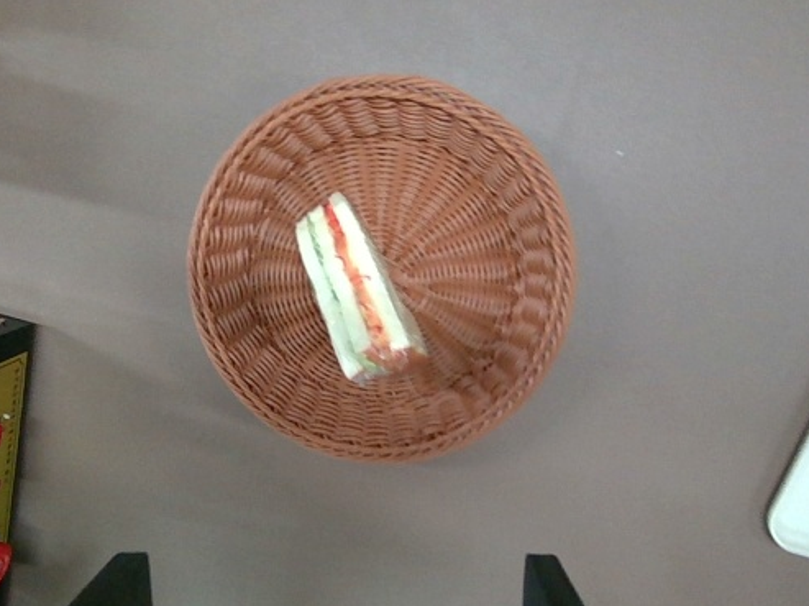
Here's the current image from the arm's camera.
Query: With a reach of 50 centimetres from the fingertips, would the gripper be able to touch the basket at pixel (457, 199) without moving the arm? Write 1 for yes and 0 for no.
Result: 1
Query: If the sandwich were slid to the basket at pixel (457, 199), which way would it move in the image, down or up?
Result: up
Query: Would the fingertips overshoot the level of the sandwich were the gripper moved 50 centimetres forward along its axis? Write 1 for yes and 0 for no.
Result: 1
